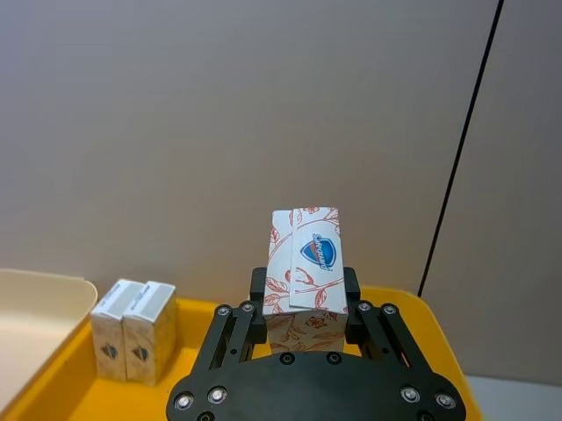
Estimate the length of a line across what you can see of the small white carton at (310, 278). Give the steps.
Actual size ≈ 3.3 cm
Endpoints: (266, 280), (342, 278)
Apparent size = sqrt((342 - 266)^2 + (280 - 278)^2) = 76 px
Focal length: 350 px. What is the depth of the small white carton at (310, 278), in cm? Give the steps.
Depth = focal length * actual size / apparent size = 350 * 3.3 / 76 = 15.2 cm
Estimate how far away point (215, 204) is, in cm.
37.8
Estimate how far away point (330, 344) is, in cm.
15.5
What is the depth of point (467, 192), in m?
0.342
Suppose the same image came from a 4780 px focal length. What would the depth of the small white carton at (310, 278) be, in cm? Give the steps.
Depth = focal length * actual size / apparent size = 4780 * 3.3 / 76 = 207.6 cm
